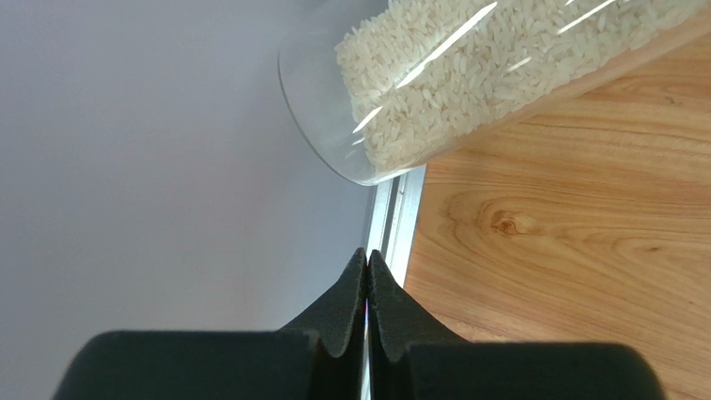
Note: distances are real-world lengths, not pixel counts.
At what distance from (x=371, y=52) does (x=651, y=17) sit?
0.09 metres

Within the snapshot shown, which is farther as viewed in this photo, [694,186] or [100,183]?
[694,186]

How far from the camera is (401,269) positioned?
192 mm

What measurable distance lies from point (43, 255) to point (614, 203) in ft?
0.56

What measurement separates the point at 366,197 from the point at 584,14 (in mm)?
136

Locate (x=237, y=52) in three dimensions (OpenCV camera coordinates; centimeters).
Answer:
(-3.8, -4.8, 13.4)

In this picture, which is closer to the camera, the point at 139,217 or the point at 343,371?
the point at 343,371

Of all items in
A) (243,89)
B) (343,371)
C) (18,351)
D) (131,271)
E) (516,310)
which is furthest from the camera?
(516,310)

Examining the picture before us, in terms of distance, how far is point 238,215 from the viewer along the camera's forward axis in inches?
5.91

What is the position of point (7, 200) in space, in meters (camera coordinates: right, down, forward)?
(-0.076, 0.000, 0.092)

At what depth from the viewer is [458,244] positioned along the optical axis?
0.17 meters

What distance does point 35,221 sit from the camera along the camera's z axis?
3.79 inches

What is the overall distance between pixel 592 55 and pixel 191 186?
0.13 metres

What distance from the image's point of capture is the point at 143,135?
113 mm

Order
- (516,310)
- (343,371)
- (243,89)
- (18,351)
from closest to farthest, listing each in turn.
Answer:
1. (343,371)
2. (18,351)
3. (243,89)
4. (516,310)

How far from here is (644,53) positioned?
12.9cm

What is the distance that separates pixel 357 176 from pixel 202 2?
0.08 meters

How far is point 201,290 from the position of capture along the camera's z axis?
14.3 cm

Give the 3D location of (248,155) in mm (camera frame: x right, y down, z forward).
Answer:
(-38, -16, 148)

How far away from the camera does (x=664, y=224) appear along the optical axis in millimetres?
133

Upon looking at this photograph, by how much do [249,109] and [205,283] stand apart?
63 mm

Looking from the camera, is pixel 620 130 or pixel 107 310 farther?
pixel 620 130

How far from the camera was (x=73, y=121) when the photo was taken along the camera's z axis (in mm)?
98
